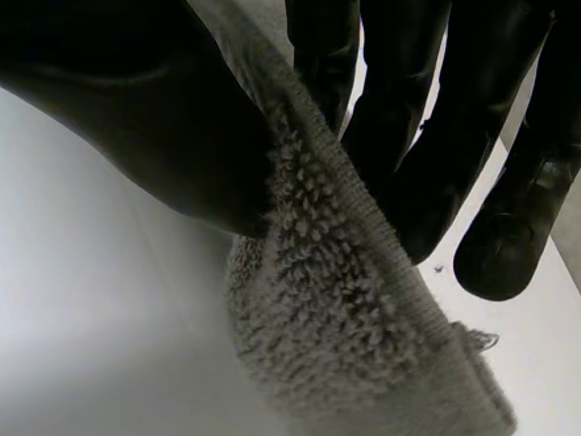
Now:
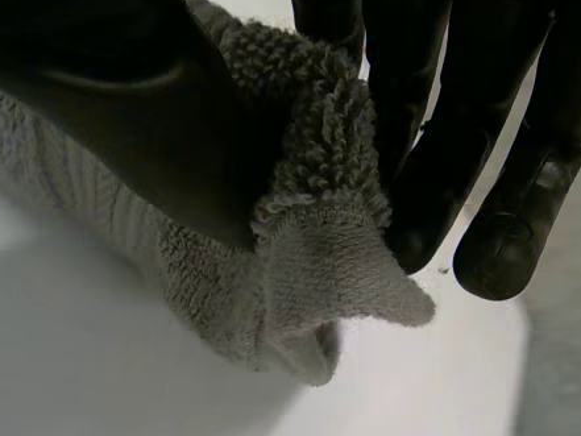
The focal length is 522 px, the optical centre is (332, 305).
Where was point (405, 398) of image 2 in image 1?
out of view
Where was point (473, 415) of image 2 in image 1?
out of view
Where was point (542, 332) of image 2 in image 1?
out of view
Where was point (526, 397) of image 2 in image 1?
out of view
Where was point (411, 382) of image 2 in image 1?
out of view
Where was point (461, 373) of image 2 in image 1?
out of view
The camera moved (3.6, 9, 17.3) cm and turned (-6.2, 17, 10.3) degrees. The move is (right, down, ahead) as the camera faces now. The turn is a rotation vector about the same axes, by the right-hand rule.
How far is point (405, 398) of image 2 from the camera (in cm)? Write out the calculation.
Same point in image 1: out of view, so can't triangulate
Estimated depth: about 30.9 cm
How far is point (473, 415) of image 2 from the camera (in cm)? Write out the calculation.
Same point in image 1: out of view, so can't triangulate
Estimated depth: about 38.1 cm
